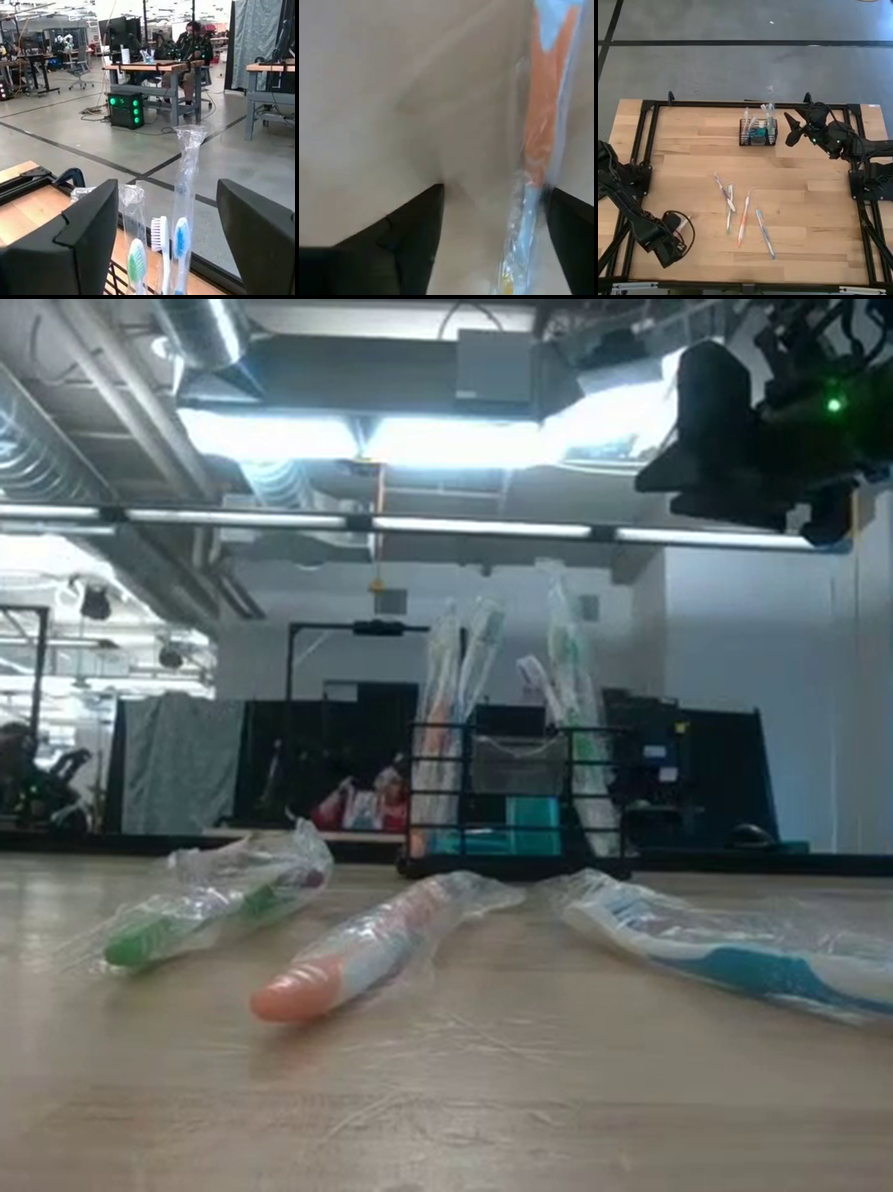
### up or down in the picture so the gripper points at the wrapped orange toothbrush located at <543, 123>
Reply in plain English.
Judging by the wrist camera, the tool tip reaches alignment with the wrapped orange toothbrush located at <543, 123> by moving up.

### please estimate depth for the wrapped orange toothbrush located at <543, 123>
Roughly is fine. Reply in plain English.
The distance from the camera to the wrapped orange toothbrush located at <543, 123> is 9 cm.

